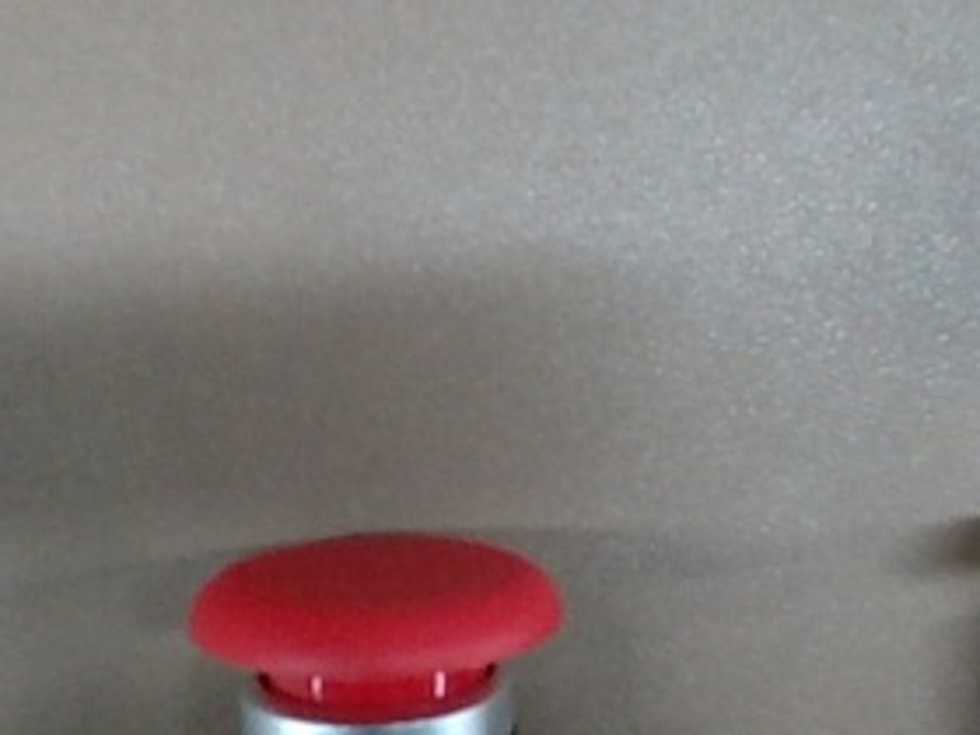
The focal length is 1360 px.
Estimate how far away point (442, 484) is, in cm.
15.7
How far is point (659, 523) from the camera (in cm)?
15.8
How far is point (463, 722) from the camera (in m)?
0.132
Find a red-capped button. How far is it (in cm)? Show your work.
Location: (358, 624)
Edges: (194, 639), (561, 615)
Apparent span = √((561 - 194)² + (639 - 615)²) = 368 px
True span ≈ 3.6 cm
Distance = focal length · true span / apparent span = 1360 · 3.6 / 368 = 13.3 cm
